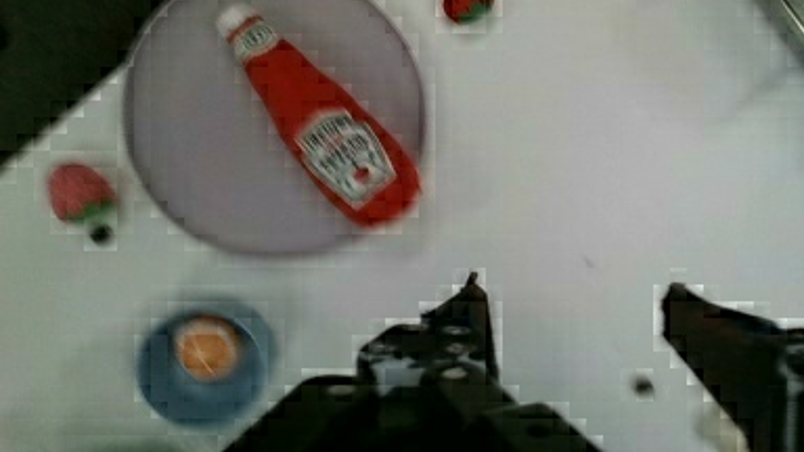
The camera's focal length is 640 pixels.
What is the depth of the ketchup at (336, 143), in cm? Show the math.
True span ~ 21.4 cm
Opposite edges: (219, 26), (402, 209)
Span in pixels = sqrt((402 - 219)**2 + (209 - 26)**2) = 259 px
Distance = focal length * true span / span in pixels = 640 * 21.4 / 259 = 52.9 cm
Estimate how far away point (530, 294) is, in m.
0.545
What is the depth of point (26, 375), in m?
0.542
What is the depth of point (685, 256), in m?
0.545
